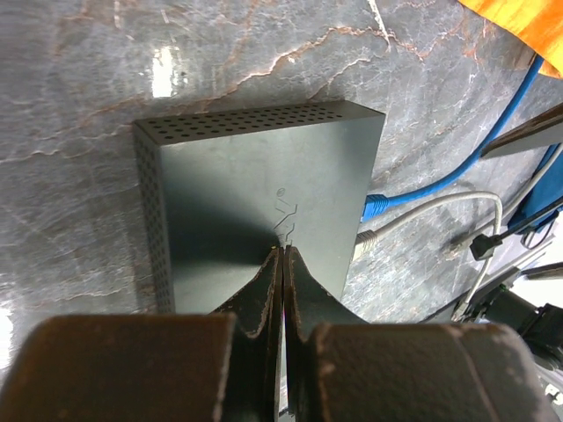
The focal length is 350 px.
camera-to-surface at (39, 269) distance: 0.117 m.
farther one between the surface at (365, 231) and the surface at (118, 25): The surface at (365, 231).
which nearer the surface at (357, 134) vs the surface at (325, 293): The surface at (325, 293).
